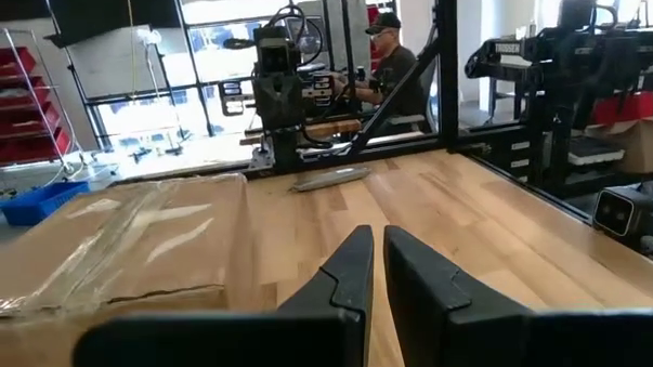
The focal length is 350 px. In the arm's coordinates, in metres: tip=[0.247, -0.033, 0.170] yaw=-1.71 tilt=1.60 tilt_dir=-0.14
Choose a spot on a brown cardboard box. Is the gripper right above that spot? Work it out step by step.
Brown cardboard box: at (143, 249)
Spot straight below the gripper: below the image
Gap right in the image ≈ -0.205 m
Gap up in the image ≈ 0.176 m
Image right, in the arm's axes = (cos(yaw), sin(yaw)) = (cos(-1.71), sin(-1.71)) = (-0.139, -0.990)
Image up, in the arm's axes = (-sin(yaw), cos(yaw)) = (0.990, -0.139)
Move = gap right × image right + gap up × image up = -0.205 × (-0.139, -0.990) + 0.176 × (0.990, -0.139) = (0.203, 0.178) m
Target = tip + move = (0.247, -0.033) + (0.203, 0.178) = (0.450, 0.145) m
Distance to move = √(0.203² + 0.178²) = 0.270 m
Lined up (within 0.02 m)? 0.270 ≥ 0.02, so no
